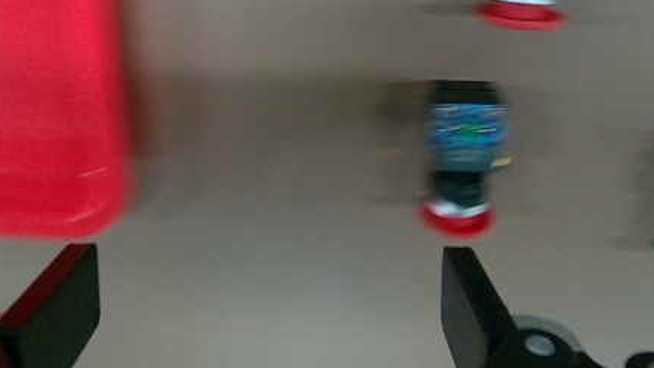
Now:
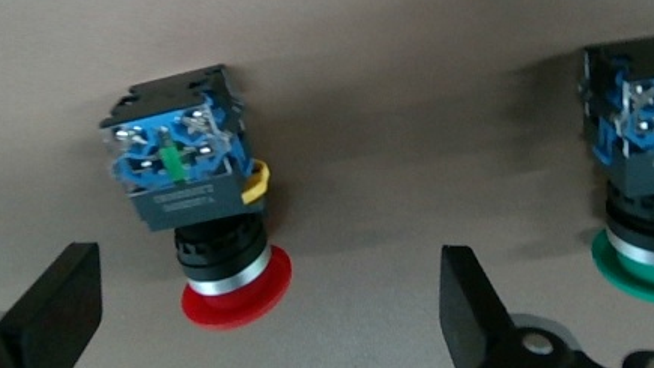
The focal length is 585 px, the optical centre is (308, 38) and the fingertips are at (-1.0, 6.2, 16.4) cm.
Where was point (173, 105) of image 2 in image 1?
[484, 101]
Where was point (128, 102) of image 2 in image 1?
[446, 90]
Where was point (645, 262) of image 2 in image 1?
out of view
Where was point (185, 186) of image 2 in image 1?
[467, 148]
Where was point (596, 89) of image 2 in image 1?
out of view
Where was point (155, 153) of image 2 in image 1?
[459, 126]
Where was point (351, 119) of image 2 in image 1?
[553, 134]
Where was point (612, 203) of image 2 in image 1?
out of view
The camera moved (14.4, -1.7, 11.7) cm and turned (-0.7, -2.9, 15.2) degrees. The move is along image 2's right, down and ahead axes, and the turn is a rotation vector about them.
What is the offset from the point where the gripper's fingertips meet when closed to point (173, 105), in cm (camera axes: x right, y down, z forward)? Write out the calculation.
Match in image 1: (484, 101)
Lens distortion: small
Without the rotation = (484, 101) rotated by (0.7, 2.9, -15.2) degrees = (526, 42)
Disparity in x = 526 − 173 = 353 px
Pixels from centre = 526 − 308 = 218 px
Depth = (focal length × move right − pixels from centre × move ahead) / disparity = (585 × 14.4 − 218 × 11.7) / 353 = (8424 − 2550.6) / 353 = 5873.4 / 353 = 16.6 cm
Right of the camera = (x − centre x) × depth / focal length = (173 − 308) × 16.6 / 585 = -3.8 cm
Down from the camera = (y − centre y) × depth / focal length = (105 − 38) × 16.6 / 585 = 1.9 cm
Offset = (right, down, depth) − fingertips = (-3.8, 1.9, 16.6) − (-1.0, 6.2, 16.4) = (-2.8, -4.3, 0.2) cm
Would closing now pinch that exact spot? no
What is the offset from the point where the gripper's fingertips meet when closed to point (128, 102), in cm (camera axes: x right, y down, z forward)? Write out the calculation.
Match in image 1: (446, 90)
Lens distortion: small
Without the rotation = (446, 90) rotated by (0.7, 2.9, -15.2) degrees = (485, 41)
Disparity in x = 485 − 128 = 357 px
Pixels from centre = 485 − 308 = 177 px
Depth = (focal length × move right − pixels from centre × move ahead) / disparity = (585 × 14.4 − 177 × 11.7) / 357 = (8424 − 2070.9) / 357 = 6353.1 / 357 = 17.8 cm
Right of the camera = (x − centre x) × depth / focal length = (128 − 308) × 17.8 / 585 = -5.5 cm
Down from the camera = (y − centre y) × depth / focal length = (102 − 38) × 17.8 / 585 = 1.9 cm
Offset = (right, down, depth) − fingertips = (-5.5, 1.9, 17.8) − (-1.0, 6.2, 16.4) = (-4.5, -4.3, 1.4) cm
Would closing now pinch that exact spot? no
